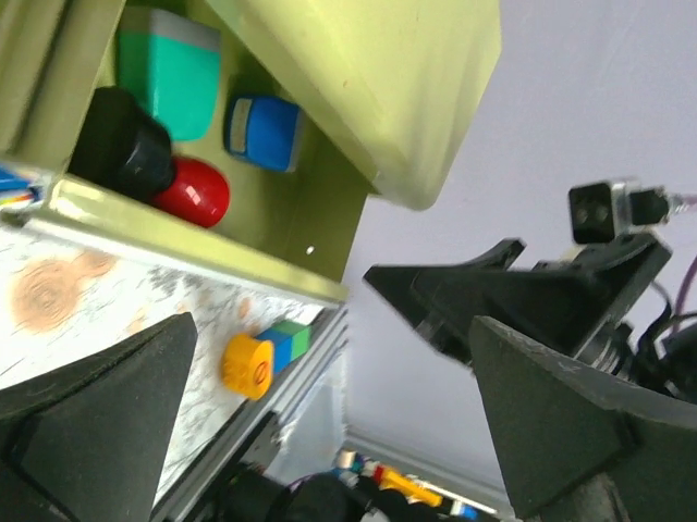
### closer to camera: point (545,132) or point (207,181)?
Point (207,181)

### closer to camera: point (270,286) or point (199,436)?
Point (270,286)

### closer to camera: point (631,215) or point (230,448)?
Point (631,215)

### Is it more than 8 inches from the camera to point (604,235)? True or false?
True

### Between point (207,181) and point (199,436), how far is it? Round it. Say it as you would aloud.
Thirteen inches

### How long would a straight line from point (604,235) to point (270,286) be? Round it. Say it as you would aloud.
Nine inches

